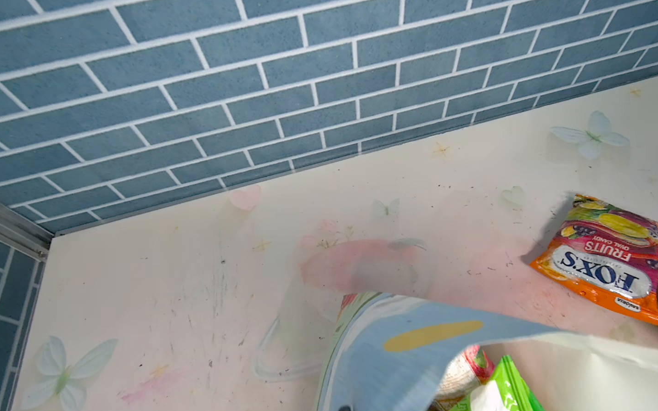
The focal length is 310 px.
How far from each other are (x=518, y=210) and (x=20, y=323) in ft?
2.537

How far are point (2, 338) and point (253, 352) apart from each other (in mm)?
383

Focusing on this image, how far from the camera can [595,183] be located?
45.1 cm

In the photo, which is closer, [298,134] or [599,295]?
[599,295]

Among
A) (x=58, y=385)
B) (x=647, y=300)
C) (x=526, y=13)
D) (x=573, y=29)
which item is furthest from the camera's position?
(x=573, y=29)

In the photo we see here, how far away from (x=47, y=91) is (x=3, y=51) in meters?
0.045

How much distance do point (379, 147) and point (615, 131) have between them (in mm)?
401

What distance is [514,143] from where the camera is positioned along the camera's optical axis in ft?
1.691

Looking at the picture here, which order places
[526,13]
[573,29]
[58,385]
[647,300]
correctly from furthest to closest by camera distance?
[573,29] → [526,13] → [58,385] → [647,300]

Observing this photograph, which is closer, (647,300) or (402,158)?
(647,300)

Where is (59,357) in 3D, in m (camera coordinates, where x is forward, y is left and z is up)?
(0.422, 0.356, -0.190)

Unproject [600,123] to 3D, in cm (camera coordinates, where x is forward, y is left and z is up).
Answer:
(51.4, -47.0, 13.0)

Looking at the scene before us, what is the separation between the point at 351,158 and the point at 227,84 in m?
0.216

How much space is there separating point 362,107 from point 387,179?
114mm

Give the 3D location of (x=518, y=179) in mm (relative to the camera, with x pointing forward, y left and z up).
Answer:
(474, -302, 36)

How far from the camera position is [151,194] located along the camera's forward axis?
554mm

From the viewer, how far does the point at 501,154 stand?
50.6 cm

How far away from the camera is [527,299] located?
1.213ft

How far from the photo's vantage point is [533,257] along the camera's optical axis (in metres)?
0.400

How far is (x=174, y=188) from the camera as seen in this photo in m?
0.555

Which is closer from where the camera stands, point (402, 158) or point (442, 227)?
point (442, 227)

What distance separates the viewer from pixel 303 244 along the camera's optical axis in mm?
463

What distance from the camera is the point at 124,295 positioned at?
1.506ft
